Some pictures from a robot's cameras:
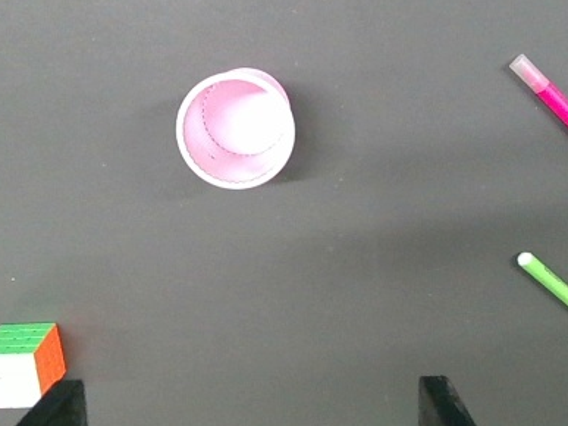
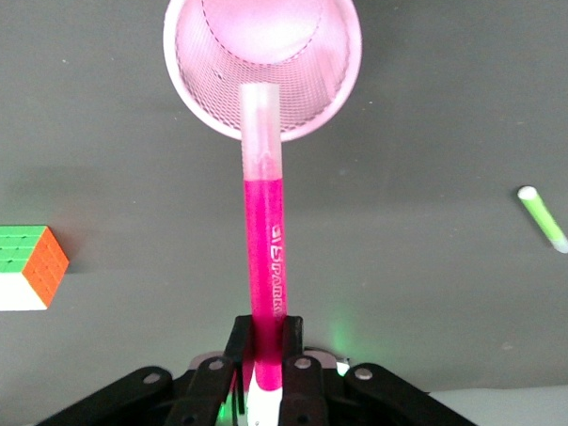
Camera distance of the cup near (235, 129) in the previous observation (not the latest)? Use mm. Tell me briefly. That's 525 millimeters.
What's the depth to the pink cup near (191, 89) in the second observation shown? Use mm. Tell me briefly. Around 184 millimeters.
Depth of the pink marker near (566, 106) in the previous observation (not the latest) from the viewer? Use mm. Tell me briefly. The depth is 509 millimeters.
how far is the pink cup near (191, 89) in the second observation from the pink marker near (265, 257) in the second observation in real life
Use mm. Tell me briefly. Around 97 millimeters, point to point.
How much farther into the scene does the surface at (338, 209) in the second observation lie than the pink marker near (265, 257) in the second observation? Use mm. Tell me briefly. 227 millimeters farther.
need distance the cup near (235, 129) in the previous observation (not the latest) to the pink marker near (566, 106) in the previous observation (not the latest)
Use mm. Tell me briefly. Just about 302 millimeters.
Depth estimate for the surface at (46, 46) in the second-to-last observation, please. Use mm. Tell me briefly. About 508 millimeters from the camera.
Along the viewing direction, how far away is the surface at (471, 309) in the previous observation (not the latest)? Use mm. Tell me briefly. Close to 582 millimeters.
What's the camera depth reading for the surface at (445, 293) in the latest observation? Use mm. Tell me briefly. Approximately 487 millimeters.
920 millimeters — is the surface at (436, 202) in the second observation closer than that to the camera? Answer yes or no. Yes
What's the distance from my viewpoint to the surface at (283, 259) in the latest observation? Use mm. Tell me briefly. The depth is 150 millimeters.
